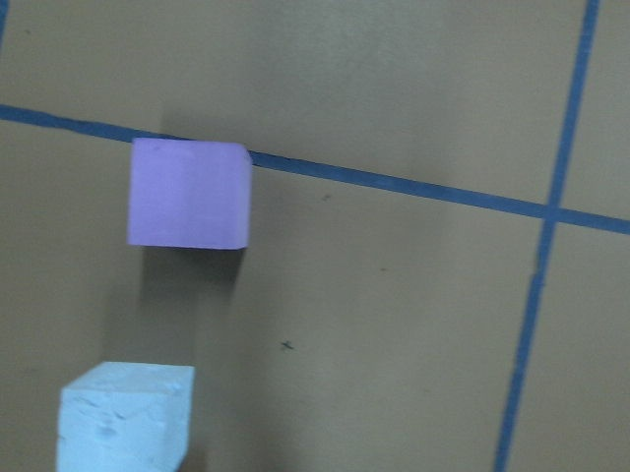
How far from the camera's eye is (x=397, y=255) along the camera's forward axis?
32.0 cm

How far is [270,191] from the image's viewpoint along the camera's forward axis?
1.035 feet

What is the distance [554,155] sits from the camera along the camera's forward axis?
12.78 inches

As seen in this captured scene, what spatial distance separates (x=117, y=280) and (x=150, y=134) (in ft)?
0.34

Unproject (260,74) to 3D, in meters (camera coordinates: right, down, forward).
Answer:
(-0.039, -0.111, 0.315)

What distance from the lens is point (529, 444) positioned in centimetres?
32.5

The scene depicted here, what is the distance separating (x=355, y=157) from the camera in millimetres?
318

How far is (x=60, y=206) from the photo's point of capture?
1.014 ft

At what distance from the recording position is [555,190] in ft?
1.06

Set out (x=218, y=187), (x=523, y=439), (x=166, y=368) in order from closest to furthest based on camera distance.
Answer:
(x=218, y=187)
(x=166, y=368)
(x=523, y=439)

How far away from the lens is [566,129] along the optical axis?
12.78 inches

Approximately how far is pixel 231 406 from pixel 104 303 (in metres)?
0.11

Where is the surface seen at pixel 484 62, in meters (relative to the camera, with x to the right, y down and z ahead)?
(0.119, -0.122, 0.322)

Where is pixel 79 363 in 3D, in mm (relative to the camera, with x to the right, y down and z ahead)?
(-162, 88, 310)

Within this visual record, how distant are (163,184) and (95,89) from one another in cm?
11.1

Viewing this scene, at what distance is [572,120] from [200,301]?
0.29 metres

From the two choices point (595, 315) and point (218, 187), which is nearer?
point (218, 187)

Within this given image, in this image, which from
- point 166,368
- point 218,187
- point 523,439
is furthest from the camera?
point 523,439

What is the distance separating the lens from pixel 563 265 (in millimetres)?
325

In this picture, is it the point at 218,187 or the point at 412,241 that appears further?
the point at 412,241

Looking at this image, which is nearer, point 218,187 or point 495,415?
point 218,187

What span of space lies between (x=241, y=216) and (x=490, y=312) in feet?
0.61

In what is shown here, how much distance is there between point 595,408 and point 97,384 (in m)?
0.34
